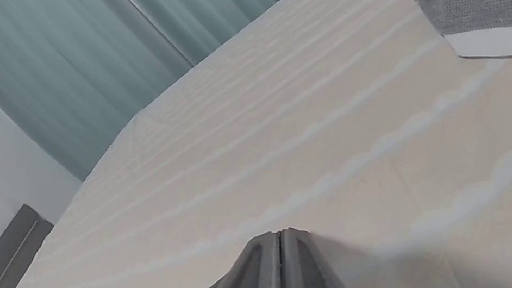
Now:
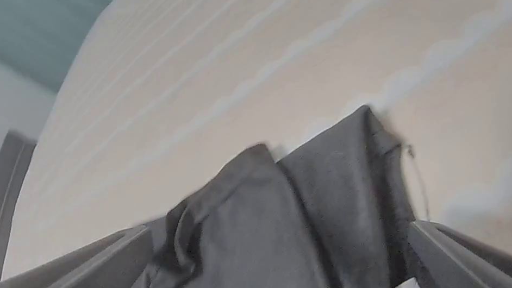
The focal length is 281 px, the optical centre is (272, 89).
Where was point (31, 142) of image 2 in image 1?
[45, 222]
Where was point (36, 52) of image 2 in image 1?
[65, 136]
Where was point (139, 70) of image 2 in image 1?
[155, 247]
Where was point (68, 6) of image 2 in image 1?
[104, 99]
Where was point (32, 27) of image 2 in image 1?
[66, 112]
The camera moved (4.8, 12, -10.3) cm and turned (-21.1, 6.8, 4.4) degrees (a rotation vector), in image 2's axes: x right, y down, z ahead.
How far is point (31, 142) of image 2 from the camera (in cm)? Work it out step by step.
Match in image 1: (45, 222)
Lens distortion: too large to triangulate
Depth ≈ 185.5 cm
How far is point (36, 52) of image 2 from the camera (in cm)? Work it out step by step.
Match in image 1: (65, 136)
Lens distortion: too large to triangulate
Depth ≈ 181.6 cm
